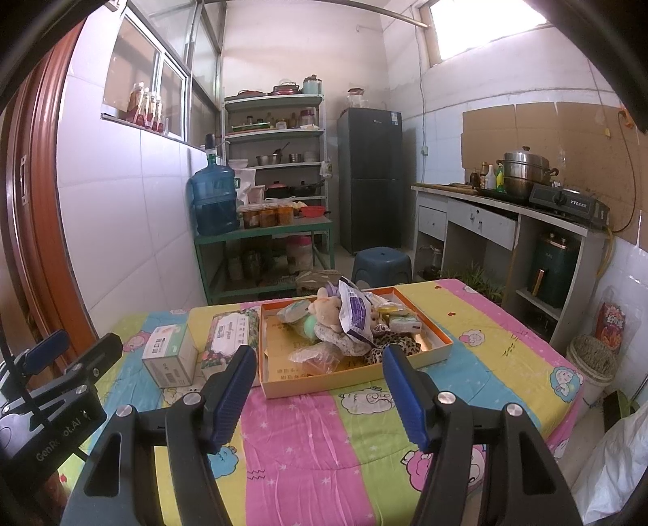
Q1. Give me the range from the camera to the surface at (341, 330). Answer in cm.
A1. 37.7 cm

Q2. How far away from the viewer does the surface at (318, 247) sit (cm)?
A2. 258.9 cm

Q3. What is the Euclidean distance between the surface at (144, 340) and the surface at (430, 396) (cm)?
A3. 55.9 cm

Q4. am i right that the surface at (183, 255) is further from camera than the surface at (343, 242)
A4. no

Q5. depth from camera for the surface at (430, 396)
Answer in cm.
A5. 7.5 cm

